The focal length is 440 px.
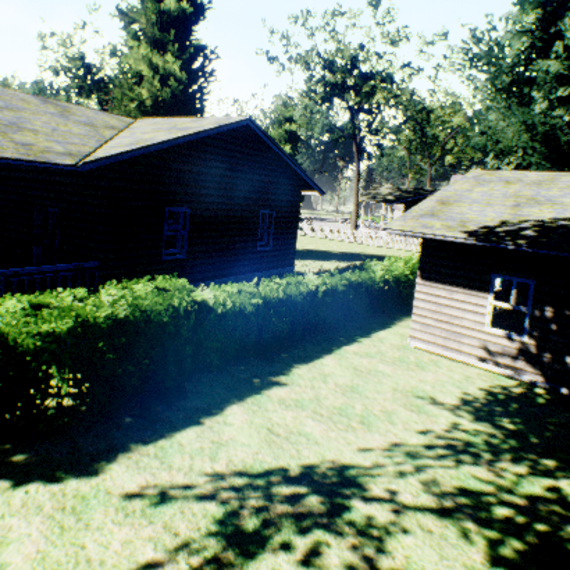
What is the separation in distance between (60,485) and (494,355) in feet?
35.1

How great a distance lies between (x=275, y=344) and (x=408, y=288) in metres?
9.31

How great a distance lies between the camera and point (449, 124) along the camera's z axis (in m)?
67.8

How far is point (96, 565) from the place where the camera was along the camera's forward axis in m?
5.28

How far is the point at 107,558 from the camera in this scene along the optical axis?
5385 millimetres

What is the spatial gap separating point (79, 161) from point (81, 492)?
22.8 feet

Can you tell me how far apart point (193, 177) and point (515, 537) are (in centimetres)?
1142

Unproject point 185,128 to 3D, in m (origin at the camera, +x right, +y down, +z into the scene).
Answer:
(-3.12, -4.93, 13.31)

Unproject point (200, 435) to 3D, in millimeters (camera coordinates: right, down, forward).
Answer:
(-1470, 2544, 8019)

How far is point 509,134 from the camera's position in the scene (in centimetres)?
4853

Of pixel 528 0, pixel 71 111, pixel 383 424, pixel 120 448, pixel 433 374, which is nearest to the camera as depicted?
pixel 120 448

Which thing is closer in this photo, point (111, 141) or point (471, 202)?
point (111, 141)

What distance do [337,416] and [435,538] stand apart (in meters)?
3.16

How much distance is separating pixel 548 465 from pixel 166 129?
497 inches

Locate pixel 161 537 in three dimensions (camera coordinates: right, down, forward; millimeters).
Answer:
(-1508, 3010, 5771)

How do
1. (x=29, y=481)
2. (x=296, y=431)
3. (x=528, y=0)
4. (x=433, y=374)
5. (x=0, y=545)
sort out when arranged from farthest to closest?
(x=528, y=0) > (x=433, y=374) > (x=296, y=431) > (x=29, y=481) > (x=0, y=545)

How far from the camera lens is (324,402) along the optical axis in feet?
32.1

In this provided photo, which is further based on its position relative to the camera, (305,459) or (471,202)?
(471,202)

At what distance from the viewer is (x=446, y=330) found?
13.3 m

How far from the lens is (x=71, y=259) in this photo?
12047mm

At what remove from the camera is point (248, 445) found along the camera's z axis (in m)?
7.90

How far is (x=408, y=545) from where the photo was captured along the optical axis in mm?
6143

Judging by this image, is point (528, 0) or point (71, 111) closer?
point (71, 111)
